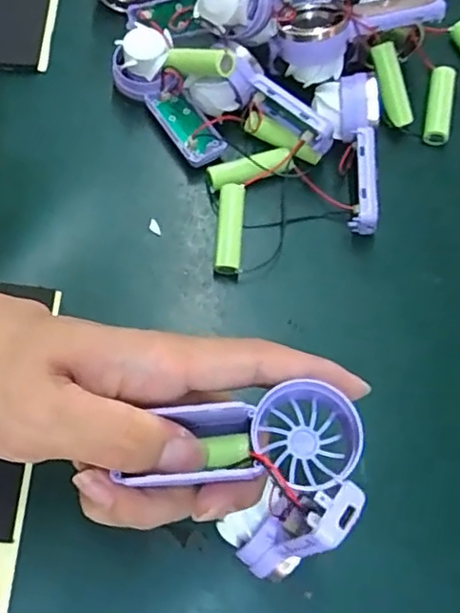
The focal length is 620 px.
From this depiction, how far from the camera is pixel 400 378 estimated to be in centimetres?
33.8

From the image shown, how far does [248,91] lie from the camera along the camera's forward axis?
36.1 centimetres

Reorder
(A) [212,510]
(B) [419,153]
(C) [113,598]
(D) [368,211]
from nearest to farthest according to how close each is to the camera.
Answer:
(A) [212,510]
(C) [113,598]
(D) [368,211]
(B) [419,153]

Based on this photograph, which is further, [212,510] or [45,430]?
[212,510]

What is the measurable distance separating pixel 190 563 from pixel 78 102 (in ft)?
0.90

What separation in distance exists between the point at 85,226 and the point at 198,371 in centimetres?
14.8

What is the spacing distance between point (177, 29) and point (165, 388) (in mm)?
245

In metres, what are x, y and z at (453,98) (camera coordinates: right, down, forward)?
(0.139, -0.130, 0.393)

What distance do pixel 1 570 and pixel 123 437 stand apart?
0.401 ft

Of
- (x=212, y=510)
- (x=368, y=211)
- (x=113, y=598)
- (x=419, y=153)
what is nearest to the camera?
(x=212, y=510)

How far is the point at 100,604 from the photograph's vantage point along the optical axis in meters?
0.28

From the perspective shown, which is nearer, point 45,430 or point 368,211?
point 45,430

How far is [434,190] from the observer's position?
1.249 ft

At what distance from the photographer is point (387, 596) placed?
29.7cm

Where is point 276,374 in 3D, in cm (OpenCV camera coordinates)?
(1.7, 2.6, 24.2)

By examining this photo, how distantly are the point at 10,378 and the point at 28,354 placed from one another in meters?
0.01

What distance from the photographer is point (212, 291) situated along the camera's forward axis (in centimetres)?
34.7

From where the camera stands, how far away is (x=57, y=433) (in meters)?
0.21

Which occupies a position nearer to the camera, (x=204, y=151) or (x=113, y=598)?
(x=113, y=598)

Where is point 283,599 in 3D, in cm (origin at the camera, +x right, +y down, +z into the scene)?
(2.4, 13.2, 29.3)

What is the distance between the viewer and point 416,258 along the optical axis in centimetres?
36.5

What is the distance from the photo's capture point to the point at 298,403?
26.5 cm

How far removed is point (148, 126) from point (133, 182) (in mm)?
42
